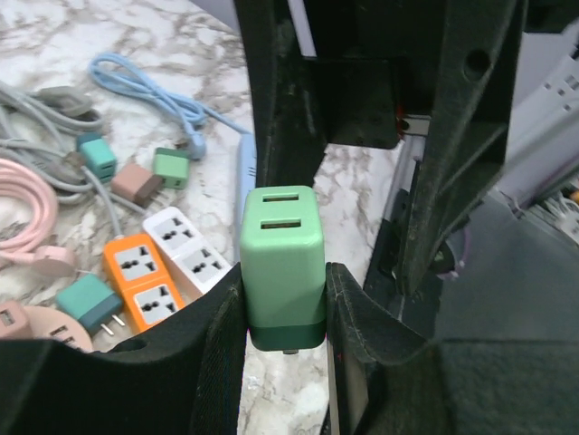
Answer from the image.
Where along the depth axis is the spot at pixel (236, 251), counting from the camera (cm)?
About 50 centimetres.
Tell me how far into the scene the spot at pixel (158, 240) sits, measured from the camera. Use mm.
About 431 millimetres.
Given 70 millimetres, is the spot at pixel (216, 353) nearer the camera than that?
No.
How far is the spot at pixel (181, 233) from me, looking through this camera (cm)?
About 45 centimetres.
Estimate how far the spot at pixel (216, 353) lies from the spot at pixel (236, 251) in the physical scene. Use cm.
About 41 centimetres.
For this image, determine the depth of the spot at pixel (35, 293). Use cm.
About 38 centimetres.
